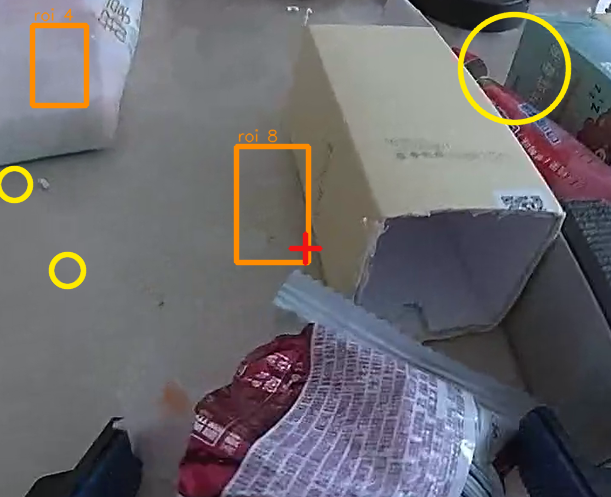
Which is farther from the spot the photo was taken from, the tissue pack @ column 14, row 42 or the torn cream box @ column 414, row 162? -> the tissue pack
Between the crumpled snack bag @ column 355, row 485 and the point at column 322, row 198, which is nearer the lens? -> the crumpled snack bag @ column 355, row 485
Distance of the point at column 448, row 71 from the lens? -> 144mm
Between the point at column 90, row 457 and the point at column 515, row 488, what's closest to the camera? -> the point at column 90, row 457
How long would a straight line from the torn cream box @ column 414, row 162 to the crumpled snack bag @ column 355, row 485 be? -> 71mm
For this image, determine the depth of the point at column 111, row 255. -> 149mm
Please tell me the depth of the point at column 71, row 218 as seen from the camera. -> 157mm
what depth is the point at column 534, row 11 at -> 304mm
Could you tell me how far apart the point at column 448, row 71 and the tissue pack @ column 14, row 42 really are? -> 136mm
